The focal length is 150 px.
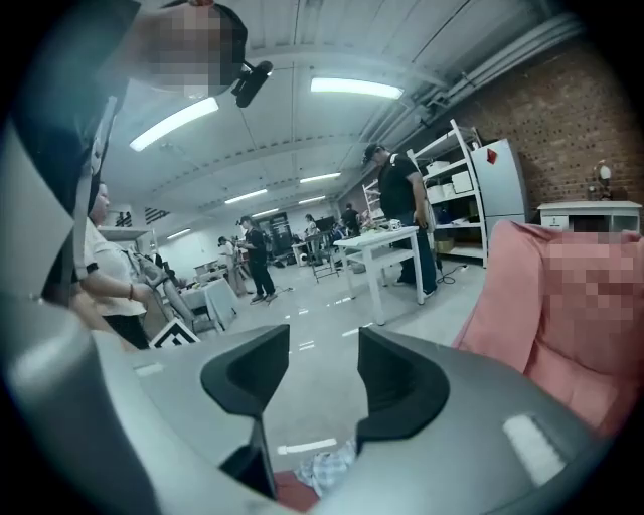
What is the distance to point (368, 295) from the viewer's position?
75.93 inches

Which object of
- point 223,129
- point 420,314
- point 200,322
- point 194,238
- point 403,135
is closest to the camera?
point 420,314

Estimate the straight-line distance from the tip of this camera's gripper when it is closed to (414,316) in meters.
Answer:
1.510

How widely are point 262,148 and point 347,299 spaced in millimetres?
3229

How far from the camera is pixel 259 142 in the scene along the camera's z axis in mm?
2366

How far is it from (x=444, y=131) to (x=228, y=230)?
251.20 inches

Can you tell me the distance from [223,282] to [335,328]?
1955 mm

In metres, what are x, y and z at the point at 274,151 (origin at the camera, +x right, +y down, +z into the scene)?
(-1.040, -2.052, 2.654)

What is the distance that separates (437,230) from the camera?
250.3 centimetres

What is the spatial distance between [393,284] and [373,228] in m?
1.131

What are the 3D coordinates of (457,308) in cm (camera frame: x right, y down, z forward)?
(121.9, 51.7, 109.4)

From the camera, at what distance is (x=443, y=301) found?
4.192 ft

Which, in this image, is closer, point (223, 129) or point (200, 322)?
point (223, 129)

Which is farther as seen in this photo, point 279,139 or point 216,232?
point 216,232

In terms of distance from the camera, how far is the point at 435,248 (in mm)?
2312

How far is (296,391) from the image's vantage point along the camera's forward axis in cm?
79.0

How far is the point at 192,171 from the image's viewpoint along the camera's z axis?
7.648 feet

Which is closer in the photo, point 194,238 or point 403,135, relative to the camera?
point 403,135

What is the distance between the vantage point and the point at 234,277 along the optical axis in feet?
11.034

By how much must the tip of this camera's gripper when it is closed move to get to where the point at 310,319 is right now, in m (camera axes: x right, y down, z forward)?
(-0.173, 0.743, 1.604)

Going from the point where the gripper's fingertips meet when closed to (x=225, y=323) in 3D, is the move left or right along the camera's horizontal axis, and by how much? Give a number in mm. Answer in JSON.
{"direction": "left", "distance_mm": 1449}

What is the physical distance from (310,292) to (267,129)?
2951 mm

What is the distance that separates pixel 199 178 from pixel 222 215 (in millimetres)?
2500

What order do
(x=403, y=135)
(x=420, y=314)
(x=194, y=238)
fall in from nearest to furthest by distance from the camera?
(x=420, y=314) → (x=403, y=135) → (x=194, y=238)

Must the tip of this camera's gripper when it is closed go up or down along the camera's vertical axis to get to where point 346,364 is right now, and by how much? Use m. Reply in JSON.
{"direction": "down", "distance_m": 0.766}

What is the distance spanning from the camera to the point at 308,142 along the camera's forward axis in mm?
2749

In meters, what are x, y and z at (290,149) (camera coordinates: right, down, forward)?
(-0.720, -2.112, 2.710)
